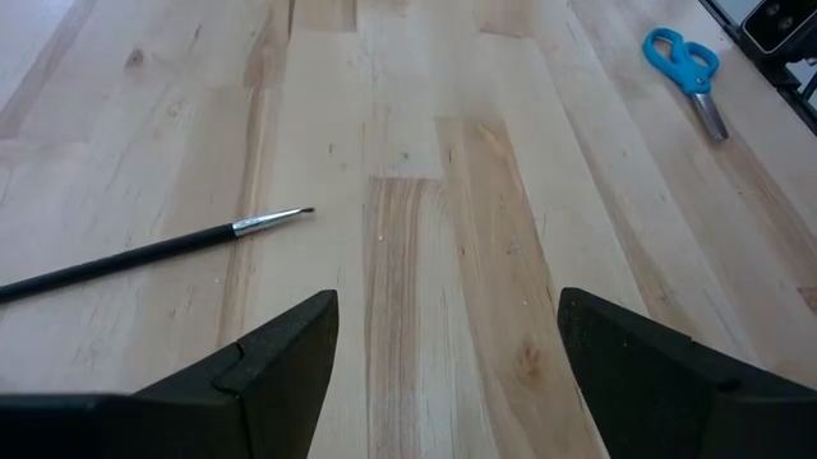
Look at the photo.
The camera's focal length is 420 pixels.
<question>In the camera's image, would moving the blue scissors at (691, 74) straight to the right head it toward the long black thin-handled paintbrush at (225, 233)? Format: JSON</question>
<answer>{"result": "no"}</answer>
<question>If a portrait-mode effect kept the foreground crisp and blurred the background, which of the blue scissors at (691, 74) or the long black thin-handled paintbrush at (225, 233) would end up blurrier? Format: JSON</question>
<answer>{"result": "the blue scissors"}</answer>
<question>Zoomed in at the top of this image and scrolling down, which of the long black thin-handled paintbrush at (225, 233) or the blue scissors at (691, 74) comes into view first? Format: JSON</question>
<answer>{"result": "the blue scissors"}</answer>
<question>For someone standing across from the camera and looking straight back at it, is the long black thin-handled paintbrush at (225, 233) to the left or right of the blue scissors at (691, 74)? Format: JSON</question>
<answer>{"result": "right"}</answer>
<question>In a nearest-first ordering of the blue scissors at (691, 74) and the long black thin-handled paintbrush at (225, 233) by distance from the camera, would placing the long black thin-handled paintbrush at (225, 233) second be correct or wrong? Format: JSON</question>
<answer>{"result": "wrong"}</answer>
